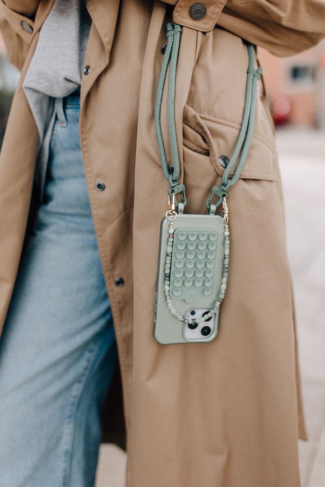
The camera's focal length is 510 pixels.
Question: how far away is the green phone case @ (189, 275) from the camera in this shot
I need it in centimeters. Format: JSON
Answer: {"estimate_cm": 62.3}

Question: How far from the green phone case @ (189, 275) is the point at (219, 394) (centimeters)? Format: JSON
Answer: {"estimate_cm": 17.2}

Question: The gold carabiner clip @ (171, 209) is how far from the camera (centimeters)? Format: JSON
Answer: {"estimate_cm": 59.9}

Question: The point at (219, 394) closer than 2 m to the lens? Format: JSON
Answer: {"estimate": true}

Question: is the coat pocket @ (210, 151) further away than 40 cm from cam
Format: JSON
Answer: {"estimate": true}

